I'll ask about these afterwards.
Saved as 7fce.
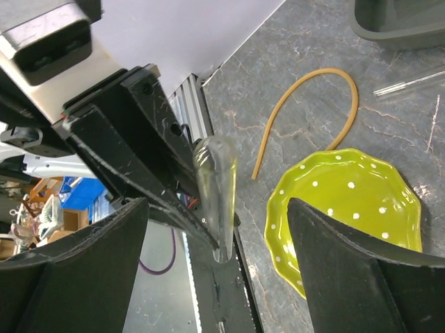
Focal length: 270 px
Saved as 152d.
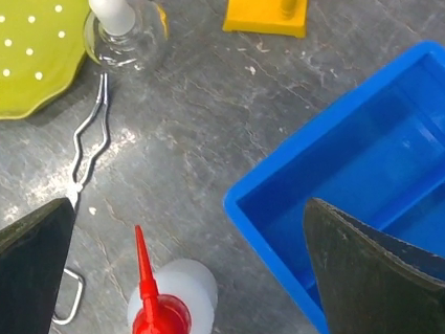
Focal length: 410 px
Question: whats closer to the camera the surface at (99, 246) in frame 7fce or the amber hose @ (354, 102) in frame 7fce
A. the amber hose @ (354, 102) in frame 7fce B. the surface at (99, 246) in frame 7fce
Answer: B

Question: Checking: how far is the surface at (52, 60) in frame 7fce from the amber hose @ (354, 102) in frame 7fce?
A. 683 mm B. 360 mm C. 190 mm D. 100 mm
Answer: B

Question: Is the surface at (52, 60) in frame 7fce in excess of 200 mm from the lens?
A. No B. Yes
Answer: A

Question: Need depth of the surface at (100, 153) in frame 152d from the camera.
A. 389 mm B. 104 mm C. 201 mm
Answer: A

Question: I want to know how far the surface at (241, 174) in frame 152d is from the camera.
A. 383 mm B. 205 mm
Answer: A

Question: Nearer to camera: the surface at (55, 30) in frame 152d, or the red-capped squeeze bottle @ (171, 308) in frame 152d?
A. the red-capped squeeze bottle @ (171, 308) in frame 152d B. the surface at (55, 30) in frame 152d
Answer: A

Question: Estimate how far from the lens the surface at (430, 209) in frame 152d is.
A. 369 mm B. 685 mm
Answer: A

